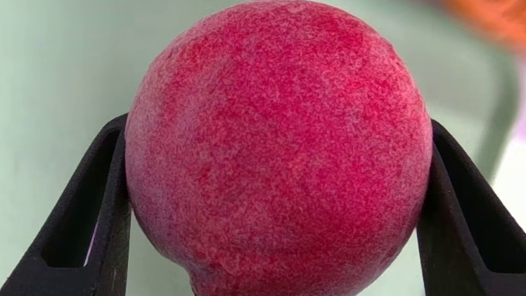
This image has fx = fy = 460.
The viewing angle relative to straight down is 4 deg.
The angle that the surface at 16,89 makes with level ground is 0 deg.
